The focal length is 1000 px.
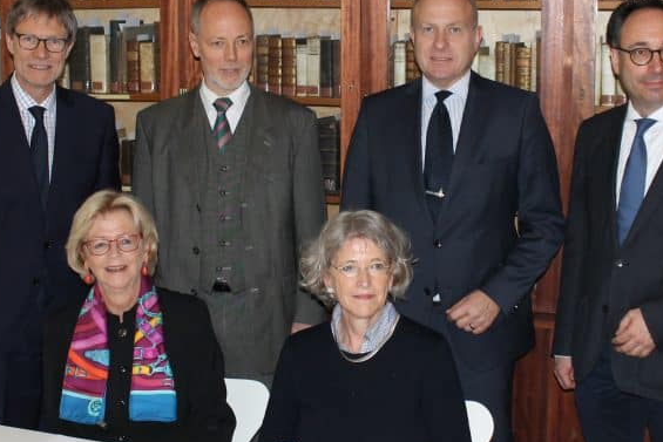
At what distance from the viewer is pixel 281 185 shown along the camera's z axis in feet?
10.7

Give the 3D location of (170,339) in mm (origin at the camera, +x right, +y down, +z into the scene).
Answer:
(-439, 324, 2747)

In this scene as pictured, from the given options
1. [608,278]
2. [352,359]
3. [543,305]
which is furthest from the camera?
[543,305]

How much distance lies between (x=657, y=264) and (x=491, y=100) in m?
0.73

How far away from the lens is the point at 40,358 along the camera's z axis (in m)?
3.40

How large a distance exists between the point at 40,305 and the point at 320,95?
4.47ft

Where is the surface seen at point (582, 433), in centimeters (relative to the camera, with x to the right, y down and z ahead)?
(85, 72, 335)

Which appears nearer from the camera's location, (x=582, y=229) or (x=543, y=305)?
(x=582, y=229)

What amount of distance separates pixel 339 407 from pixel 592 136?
4.27 ft

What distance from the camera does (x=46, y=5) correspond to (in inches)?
131

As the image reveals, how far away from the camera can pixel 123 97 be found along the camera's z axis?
4.27m

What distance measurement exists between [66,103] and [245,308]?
0.95 meters

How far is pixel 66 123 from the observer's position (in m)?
3.41

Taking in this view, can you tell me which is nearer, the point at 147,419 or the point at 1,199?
the point at 147,419

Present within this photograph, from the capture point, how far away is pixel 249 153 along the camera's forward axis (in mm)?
3271

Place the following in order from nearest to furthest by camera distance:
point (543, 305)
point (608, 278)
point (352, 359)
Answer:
point (352, 359) < point (608, 278) < point (543, 305)

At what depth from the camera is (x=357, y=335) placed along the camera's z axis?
2.55 meters

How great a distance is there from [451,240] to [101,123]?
51.0 inches

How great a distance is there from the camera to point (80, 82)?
4.35 m

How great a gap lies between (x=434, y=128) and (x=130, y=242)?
1.03 metres

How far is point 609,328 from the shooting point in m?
2.96

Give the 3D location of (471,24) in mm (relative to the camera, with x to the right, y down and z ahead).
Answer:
(437, -617, 3122)

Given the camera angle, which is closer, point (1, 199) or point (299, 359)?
point (299, 359)
